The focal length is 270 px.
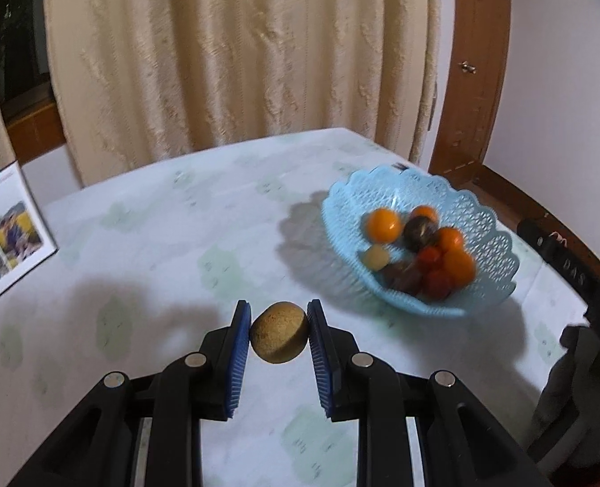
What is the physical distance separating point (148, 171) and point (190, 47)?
0.334 metres

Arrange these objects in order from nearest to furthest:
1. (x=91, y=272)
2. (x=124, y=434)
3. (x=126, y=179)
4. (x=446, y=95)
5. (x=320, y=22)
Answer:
(x=124, y=434) < (x=91, y=272) < (x=126, y=179) < (x=320, y=22) < (x=446, y=95)

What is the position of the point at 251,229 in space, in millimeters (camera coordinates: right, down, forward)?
(-57, -16, 315)

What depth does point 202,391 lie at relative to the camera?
0.066 m

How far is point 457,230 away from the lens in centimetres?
27.2

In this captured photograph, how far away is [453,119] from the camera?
4.453 feet

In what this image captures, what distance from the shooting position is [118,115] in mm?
470

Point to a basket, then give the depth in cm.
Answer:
[477,296], 22.1 cm

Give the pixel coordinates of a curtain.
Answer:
(237, 47)

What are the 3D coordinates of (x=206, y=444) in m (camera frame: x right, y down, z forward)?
(-0.062, 0.141, 0.145)

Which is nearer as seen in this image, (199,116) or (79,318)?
(79,318)

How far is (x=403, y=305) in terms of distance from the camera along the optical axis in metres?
0.199

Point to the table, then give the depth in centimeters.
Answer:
(174, 229), 30.9 centimeters

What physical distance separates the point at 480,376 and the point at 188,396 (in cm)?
24.0

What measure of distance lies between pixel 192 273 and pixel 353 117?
2.582 ft

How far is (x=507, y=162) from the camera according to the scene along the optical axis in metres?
1.770

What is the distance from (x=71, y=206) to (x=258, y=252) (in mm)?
320

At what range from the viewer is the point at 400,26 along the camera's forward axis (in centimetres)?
64.3

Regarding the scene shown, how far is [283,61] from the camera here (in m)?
0.546

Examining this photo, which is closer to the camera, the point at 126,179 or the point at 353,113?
the point at 126,179
